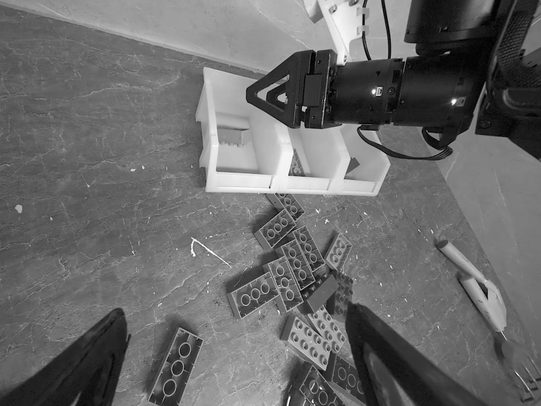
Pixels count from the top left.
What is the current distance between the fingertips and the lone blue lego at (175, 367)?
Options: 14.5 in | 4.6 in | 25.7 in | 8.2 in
8.2 in
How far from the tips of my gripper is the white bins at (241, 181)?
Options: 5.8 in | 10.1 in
10.1 in
